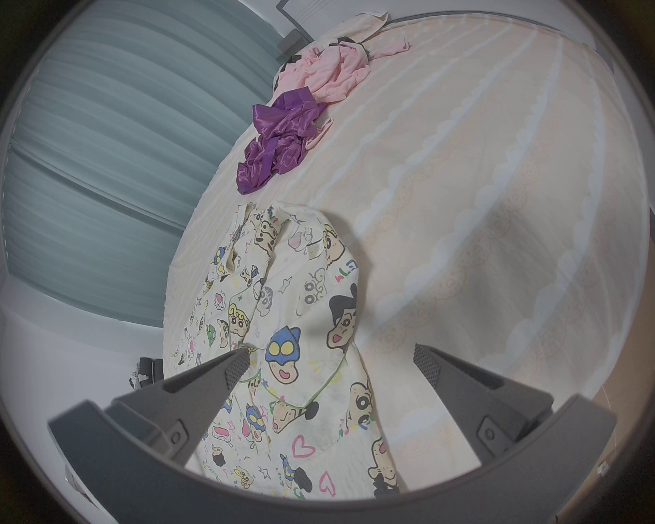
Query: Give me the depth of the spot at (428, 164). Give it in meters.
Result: I'd estimate 0.138 m.
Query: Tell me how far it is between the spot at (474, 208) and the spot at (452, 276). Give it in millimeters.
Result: Looks like 56 mm.
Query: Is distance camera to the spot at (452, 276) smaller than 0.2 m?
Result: Yes.
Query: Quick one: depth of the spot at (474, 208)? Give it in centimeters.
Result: About 10.6 cm from the camera.
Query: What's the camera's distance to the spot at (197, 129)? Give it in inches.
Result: The depth is 35.2 in.
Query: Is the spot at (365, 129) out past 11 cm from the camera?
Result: Yes.
